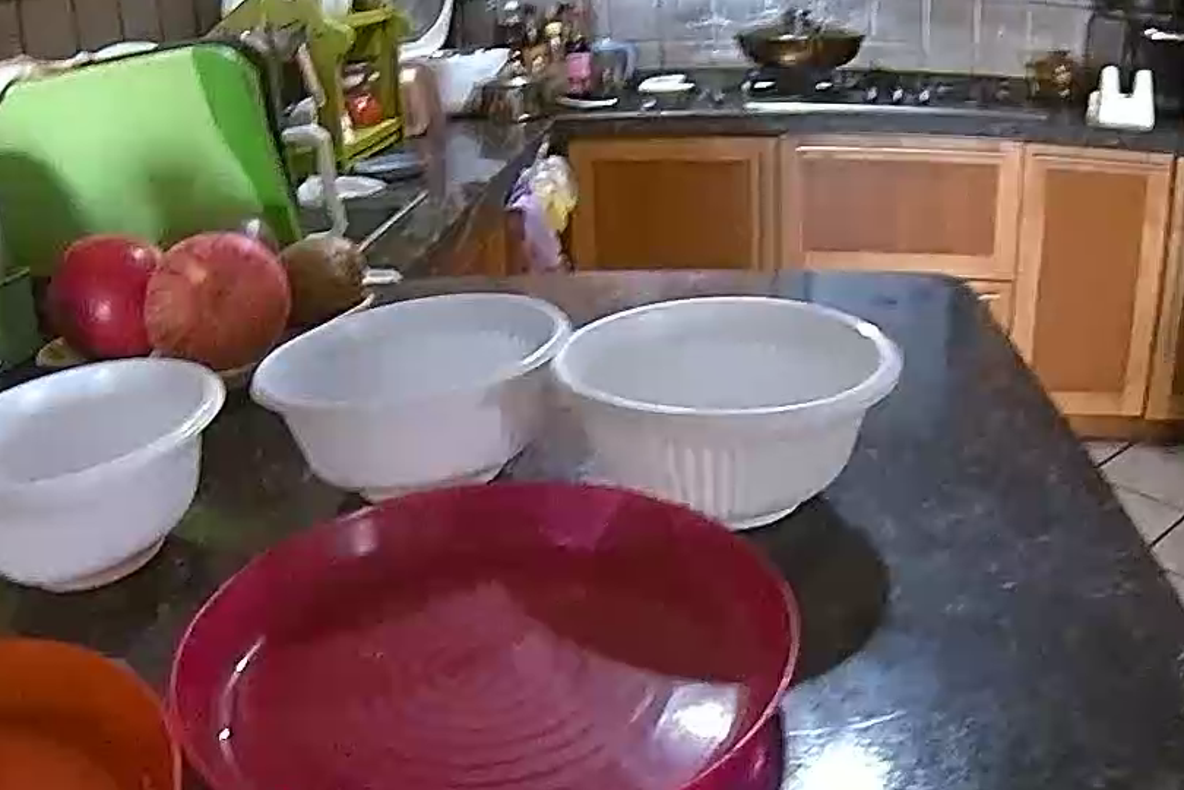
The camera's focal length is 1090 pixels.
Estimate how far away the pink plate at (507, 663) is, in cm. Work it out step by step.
Real size ~ 18.1 cm
Opposite edges: (170, 693), (796, 650)
Size in pixels = sqrt((796 - 170)**2 + (693 - 650)**2) = 627 px
Distance from the camera = focal length * real size / size in pixels = 1090 * 18.1 / 627 = 31.5 cm
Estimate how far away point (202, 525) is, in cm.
41.9
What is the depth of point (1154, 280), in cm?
249.7
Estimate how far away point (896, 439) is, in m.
0.464
